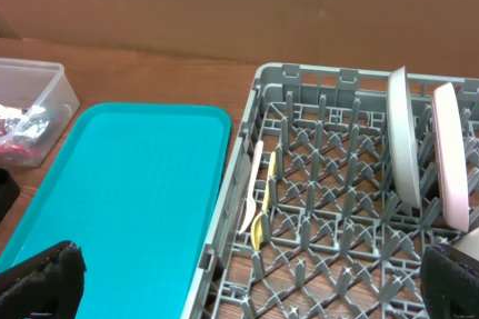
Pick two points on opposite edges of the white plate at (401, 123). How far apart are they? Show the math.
Actual span ≈ 15.6 cm
Edges: (394, 72), (410, 205)
Span in the image = √((410 − 394)² + (205 − 72)²) = 134 px
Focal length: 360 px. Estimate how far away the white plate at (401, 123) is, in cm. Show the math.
Distance from the camera = focal length × actual span ÷ span in the image = 360 × 15.6 ÷ 134 = 41.9 cm
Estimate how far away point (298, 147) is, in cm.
60.7
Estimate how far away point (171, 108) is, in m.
0.688
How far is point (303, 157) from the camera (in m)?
0.591
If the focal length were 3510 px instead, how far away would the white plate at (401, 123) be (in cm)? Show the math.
Distance from the camera = focal length × actual span ÷ span in the image = 3510 × 15.6 ÷ 134 = 408.6 cm
